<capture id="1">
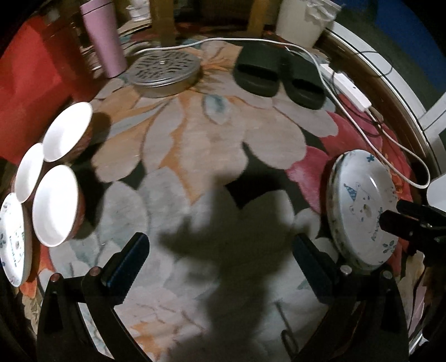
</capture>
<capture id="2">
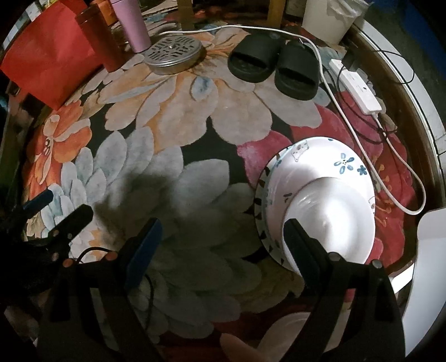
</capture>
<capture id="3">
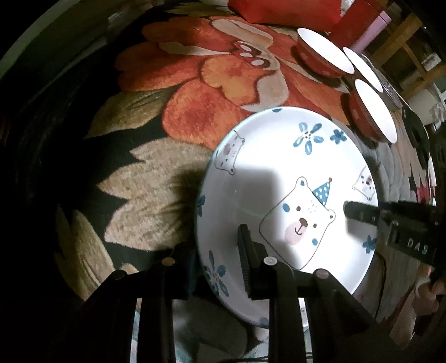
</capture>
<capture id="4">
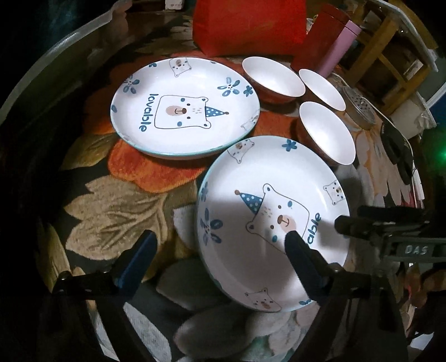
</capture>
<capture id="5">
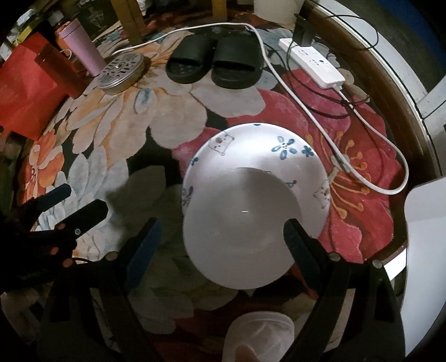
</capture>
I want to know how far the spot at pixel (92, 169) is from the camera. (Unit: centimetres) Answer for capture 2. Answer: 27.1 cm
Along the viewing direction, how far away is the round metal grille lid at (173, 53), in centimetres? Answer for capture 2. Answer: 29.8 cm
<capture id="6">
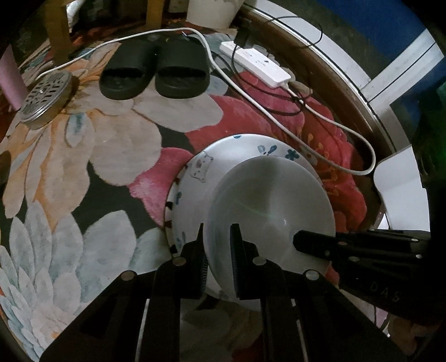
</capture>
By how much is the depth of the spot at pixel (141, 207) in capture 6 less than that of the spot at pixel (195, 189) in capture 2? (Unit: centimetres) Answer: 6.9 cm
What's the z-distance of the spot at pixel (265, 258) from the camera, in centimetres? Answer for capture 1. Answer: 19.0 cm
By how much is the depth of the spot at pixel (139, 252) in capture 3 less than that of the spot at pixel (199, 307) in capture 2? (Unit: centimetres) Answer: 8.5 cm
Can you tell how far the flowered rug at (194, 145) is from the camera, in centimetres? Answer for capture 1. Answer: 23.5 cm
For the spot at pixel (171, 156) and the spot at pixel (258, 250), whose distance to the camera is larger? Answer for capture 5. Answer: the spot at pixel (171, 156)
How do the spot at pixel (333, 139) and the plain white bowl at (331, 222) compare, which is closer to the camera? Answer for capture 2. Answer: the plain white bowl at (331, 222)
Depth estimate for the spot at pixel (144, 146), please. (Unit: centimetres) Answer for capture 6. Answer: 21.3 cm
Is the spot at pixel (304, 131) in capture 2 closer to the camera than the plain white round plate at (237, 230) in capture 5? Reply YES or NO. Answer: NO
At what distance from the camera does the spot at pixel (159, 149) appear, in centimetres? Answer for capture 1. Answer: 22.8 cm
